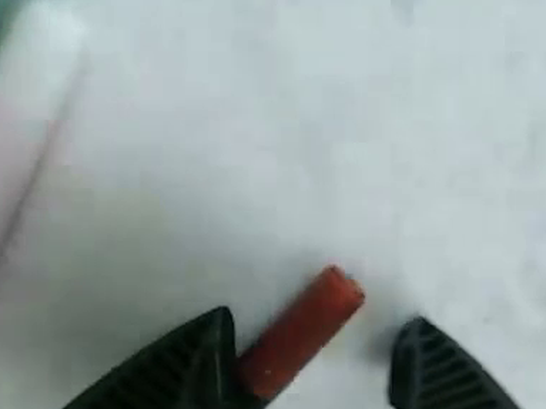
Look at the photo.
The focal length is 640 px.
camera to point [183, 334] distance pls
0.121m or so.
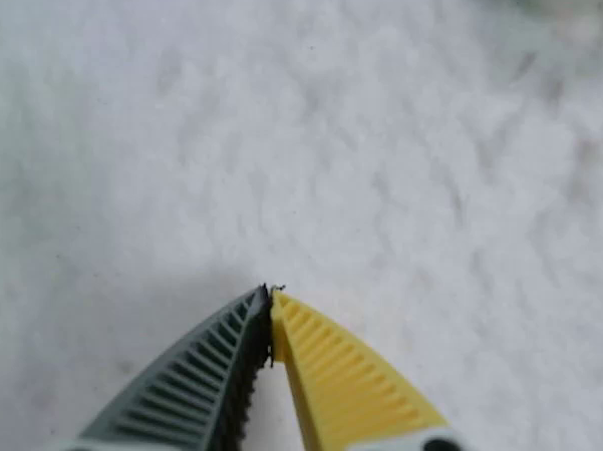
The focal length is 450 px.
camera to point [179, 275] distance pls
0.159m or so.
